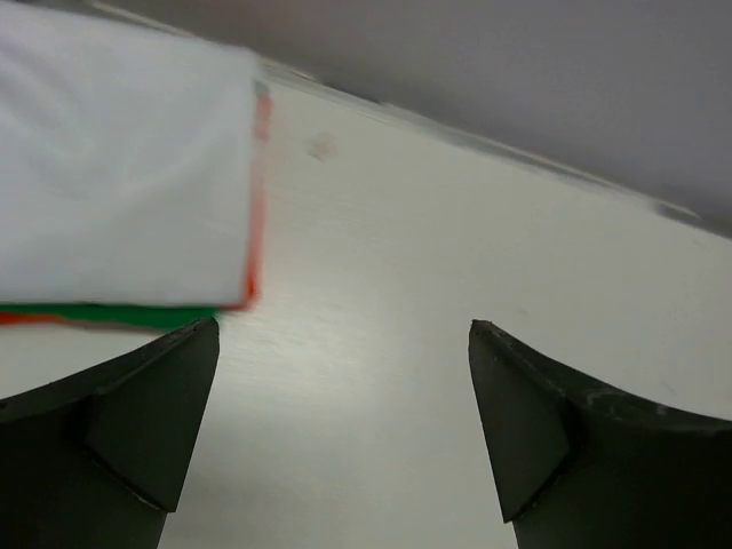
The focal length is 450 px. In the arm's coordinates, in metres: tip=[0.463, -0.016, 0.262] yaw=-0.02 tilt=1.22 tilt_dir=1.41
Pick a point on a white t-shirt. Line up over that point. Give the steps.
White t-shirt: pixel (126, 170)
Where the gripper would land: (247, 383)
Error right in the image ≈ -0.107 m
Error up in the image ≈ 0.145 m
Image right, in the arm's axes = (cos(yaw), sin(yaw)) = (cos(-0.02), sin(-0.02)) = (1.000, -0.020)
Image up, in the arm's axes = (-sin(yaw), cos(yaw)) = (0.020, 1.000)
Move = error right × image right + error up × image up = -0.107 × (1.000, -0.020) + 0.145 × (0.020, 1.000) = (-0.104, 0.147) m
Goal = tip + move = (0.463, -0.016) + (-0.104, 0.147) = (0.359, 0.131) m
Distance to move = √((-0.104)² + 0.147²) = 0.180 m
Lined up to begin with (within 0.02 m)? 0.180 ≥ 0.02, so no
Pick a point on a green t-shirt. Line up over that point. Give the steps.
Green t-shirt: pixel (114, 312)
Where the gripper would land: (247, 383)
Error right in the image ≈ -0.103 m
Error up in the image ≈ 0.045 m
Image right, in the arm's axes = (cos(yaw), sin(yaw)) = (cos(-0.02), sin(-0.02)) = (1.000, -0.020)
Image up, in the arm's axes = (-sin(yaw), cos(yaw)) = (0.020, 1.000)
Move = error right × image right + error up × image up = -0.103 × (1.000, -0.020) + 0.045 × (0.020, 1.000) = (-0.102, 0.047) m
Goal = tip + move = (0.463, -0.016) + (-0.102, 0.047) = (0.361, 0.031) m
Distance to move = √((-0.102)² + 0.047²) = 0.112 m
Lined up to begin with (within 0.02 m)? 0.112 ≥ 0.02, so no
